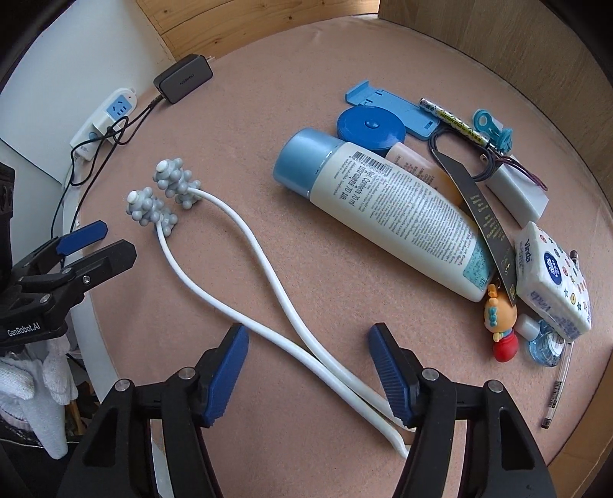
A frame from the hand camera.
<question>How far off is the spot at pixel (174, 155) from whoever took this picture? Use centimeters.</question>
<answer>Approximately 17.0 cm.</answer>
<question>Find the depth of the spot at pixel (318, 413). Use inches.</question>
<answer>I'd say 4.2 in.</answer>
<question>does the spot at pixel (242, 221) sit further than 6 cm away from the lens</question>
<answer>Yes.</answer>
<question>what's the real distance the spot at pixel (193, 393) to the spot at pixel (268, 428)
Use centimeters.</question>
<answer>About 6.4 cm apart.</answer>
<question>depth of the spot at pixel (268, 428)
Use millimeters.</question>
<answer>I'd say 106 mm.</answer>
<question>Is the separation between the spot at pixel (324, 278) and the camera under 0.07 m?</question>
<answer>No.</answer>
